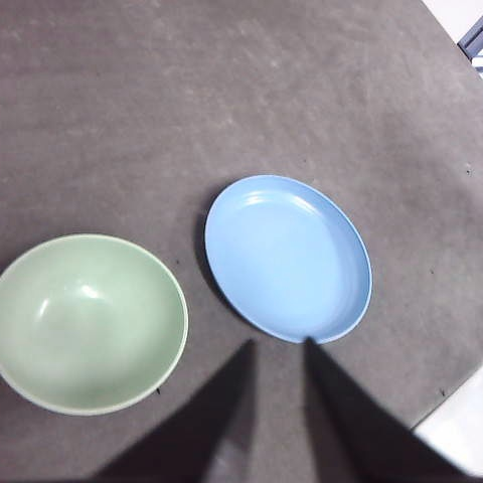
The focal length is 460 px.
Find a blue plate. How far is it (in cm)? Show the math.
Pixel: (288, 256)
Opposite edges: (221, 192), (354, 325)
Size in the image = √((354 - 221)² + (325 - 192)²) = 188 px
Real size ≈ 19.7 cm
Distance = focal length × real size / size in the image = 460 × 19.7 / 188 = 48.2 cm
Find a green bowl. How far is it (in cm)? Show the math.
Pixel: (87, 319)
Opposite edges: (86, 234), (86, 415)
Size in the image = 415 - 234 = 181 px
Real size ≈ 13.6 cm
Distance = focal length × real size / size in the image = 460 × 13.6 / 181 = 34.6 cm
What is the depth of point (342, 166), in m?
0.634
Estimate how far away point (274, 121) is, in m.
0.614
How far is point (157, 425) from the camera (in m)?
0.372
